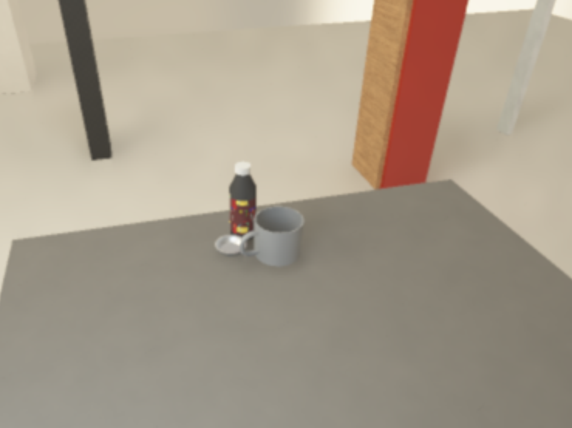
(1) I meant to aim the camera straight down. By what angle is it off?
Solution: About 57 deg.
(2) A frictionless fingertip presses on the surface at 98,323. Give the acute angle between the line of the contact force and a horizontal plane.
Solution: About 90 deg.
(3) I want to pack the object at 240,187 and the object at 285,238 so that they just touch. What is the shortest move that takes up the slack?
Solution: About 2.1cm.
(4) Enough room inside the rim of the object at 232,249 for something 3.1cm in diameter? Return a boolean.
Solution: True
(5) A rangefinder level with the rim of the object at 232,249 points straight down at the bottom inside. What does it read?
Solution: About 1.3cm.
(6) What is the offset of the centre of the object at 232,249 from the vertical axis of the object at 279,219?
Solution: About 9.4cm.
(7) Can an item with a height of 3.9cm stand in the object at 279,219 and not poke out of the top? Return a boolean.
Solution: True
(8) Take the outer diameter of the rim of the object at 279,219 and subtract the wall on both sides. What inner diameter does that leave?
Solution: About 9.0cm.
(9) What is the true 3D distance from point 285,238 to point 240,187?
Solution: About 13.5cm.
